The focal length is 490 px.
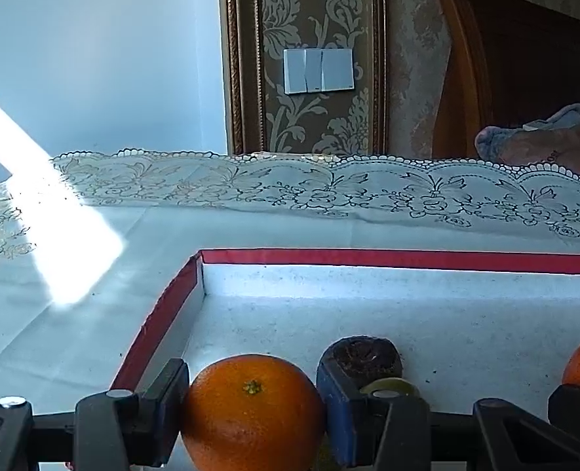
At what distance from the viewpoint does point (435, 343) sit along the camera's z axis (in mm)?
281

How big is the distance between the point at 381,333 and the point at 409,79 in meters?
1.032

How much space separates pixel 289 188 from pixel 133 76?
44.0 cm

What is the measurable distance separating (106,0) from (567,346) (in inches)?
32.54

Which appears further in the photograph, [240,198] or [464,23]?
[464,23]

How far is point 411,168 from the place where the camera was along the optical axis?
1.998 feet

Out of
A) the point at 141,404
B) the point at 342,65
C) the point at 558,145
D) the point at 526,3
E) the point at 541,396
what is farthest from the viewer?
the point at 526,3

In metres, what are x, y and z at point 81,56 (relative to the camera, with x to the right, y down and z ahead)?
(-0.353, -0.313, 0.754)

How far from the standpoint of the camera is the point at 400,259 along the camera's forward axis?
0.322 metres

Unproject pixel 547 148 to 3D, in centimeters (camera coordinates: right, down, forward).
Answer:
(62.1, -21.1, 105.3)

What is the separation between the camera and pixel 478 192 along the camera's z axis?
1.783ft

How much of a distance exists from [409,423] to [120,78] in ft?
2.761

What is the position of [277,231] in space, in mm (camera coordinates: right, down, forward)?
(-11, -3, 427)

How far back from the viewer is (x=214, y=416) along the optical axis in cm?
12.0

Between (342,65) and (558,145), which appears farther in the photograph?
(558,145)

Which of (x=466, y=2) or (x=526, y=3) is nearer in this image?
(x=466, y=2)

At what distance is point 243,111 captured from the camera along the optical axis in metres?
0.889

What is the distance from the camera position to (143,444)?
0.318 feet

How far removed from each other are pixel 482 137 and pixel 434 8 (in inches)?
14.50

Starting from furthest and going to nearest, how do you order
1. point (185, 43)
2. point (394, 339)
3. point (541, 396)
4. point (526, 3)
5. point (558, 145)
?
point (526, 3) > point (558, 145) > point (185, 43) > point (394, 339) > point (541, 396)

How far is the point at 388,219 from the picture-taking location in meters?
0.460

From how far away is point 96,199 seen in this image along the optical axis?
1.718 ft

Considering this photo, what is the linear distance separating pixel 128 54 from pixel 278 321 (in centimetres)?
67.2
